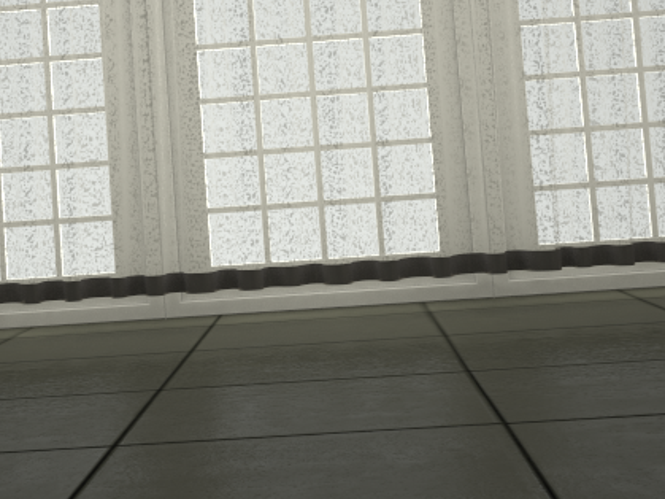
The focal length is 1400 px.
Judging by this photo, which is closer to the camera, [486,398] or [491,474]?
[491,474]

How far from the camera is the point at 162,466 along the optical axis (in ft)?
6.81

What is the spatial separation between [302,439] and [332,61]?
6.24 feet

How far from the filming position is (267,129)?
13.2 ft

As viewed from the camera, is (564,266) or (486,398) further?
(564,266)

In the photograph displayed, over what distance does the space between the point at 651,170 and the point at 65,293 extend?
169 centimetres

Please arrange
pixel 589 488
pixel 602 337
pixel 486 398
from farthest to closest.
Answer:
pixel 602 337
pixel 486 398
pixel 589 488

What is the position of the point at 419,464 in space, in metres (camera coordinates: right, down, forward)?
(0.12, 0.29, 1.98)

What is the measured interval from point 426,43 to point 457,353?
3.78ft

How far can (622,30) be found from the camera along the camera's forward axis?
394cm

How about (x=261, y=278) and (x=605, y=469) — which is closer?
(x=605, y=469)

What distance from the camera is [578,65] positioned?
3.97 meters

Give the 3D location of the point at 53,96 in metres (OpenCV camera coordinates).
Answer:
(-0.81, -0.44, 4.03)

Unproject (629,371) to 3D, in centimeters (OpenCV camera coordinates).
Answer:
(55, 22, 271)

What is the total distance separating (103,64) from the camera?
4.03 m

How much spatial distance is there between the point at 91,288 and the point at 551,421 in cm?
211

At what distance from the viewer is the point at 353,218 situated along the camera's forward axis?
4.04m

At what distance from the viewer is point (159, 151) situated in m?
3.98

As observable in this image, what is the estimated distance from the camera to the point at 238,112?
3.95 metres

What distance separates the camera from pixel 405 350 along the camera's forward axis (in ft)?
10.6

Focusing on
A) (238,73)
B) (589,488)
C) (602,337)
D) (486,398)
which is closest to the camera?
(589,488)

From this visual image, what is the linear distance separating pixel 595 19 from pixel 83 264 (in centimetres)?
163

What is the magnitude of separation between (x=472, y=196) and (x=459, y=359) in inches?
44.4
